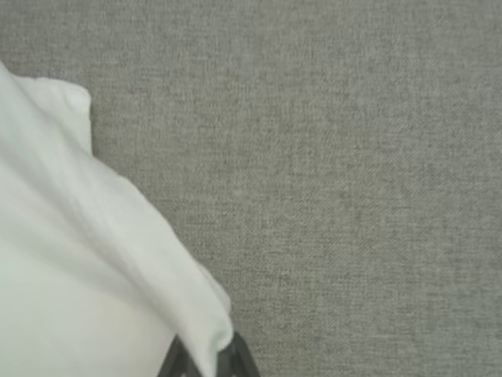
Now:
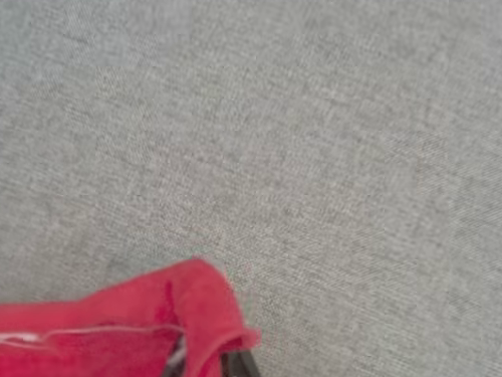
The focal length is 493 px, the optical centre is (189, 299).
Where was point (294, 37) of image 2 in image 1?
out of view
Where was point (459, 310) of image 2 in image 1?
out of view
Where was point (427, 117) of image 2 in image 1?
out of view
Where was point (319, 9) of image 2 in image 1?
out of view
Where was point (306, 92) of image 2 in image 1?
out of view
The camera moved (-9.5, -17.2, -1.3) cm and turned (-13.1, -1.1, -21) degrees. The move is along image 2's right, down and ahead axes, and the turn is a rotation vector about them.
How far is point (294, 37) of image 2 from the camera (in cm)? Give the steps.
Match in image 1: out of view, so can't triangulate
Depth ~ 16.9 cm
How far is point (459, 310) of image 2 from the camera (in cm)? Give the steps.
Match in image 1: out of view, so can't triangulate
Depth ~ 16.3 cm
